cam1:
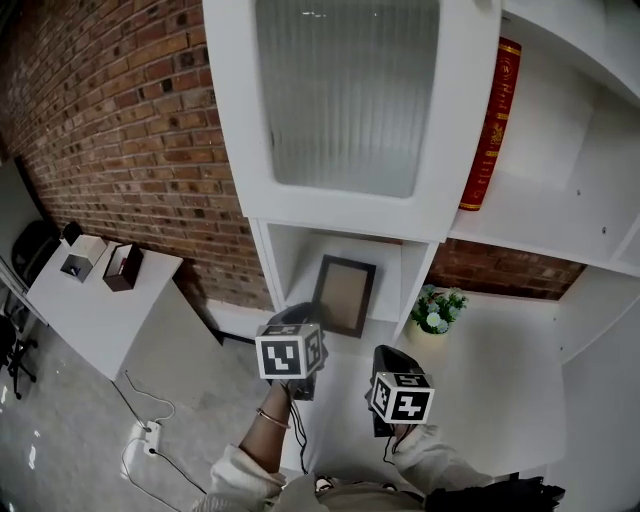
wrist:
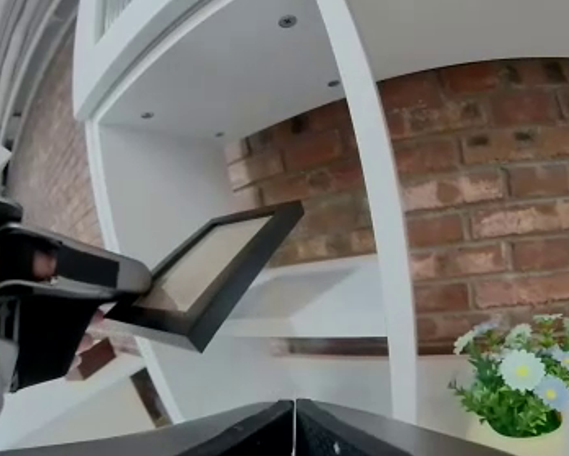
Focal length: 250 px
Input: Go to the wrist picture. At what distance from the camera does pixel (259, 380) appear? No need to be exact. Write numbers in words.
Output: Thirty-seven centimetres
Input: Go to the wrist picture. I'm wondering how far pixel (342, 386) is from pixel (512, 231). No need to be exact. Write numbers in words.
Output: Thirty-nine centimetres
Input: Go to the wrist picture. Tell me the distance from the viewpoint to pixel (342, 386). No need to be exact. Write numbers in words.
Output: Thirty-six centimetres
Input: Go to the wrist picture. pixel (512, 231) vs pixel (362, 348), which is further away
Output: Pixel (362, 348)
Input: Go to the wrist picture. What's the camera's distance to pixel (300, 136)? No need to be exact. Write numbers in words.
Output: Forty-six centimetres
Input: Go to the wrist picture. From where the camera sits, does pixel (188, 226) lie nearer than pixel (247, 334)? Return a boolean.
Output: False
